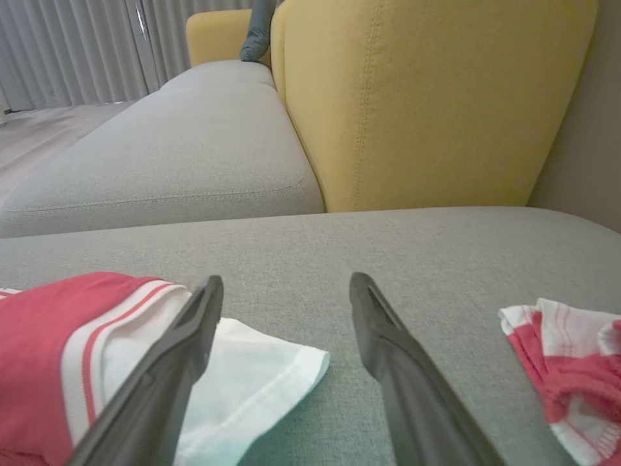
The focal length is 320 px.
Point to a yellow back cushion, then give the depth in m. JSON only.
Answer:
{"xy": [424, 96], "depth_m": 0.414}

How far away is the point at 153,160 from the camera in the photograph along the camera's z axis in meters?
0.55

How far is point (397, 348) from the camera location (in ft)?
0.26

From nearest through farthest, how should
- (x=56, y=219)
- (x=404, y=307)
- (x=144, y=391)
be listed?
1. (x=144, y=391)
2. (x=404, y=307)
3. (x=56, y=219)

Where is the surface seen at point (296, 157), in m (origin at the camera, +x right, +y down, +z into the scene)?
(-0.028, -0.143, 0.623)

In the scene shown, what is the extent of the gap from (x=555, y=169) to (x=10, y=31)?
4.25 metres

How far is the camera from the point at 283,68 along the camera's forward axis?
4.461ft

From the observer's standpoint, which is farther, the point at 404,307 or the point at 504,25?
the point at 504,25

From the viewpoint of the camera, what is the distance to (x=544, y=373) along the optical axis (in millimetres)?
177

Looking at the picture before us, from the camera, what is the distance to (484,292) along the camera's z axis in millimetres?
242

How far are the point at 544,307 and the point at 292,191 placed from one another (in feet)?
1.29

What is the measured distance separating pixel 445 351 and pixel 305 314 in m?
0.09

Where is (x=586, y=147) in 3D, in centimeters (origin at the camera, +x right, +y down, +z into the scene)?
(36.2, -11.2, 44.8)

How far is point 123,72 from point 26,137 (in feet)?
4.32

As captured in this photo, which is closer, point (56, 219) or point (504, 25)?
point (504, 25)

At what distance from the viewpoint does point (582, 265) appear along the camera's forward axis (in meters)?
0.28

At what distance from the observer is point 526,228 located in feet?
1.13

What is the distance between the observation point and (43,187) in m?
0.49
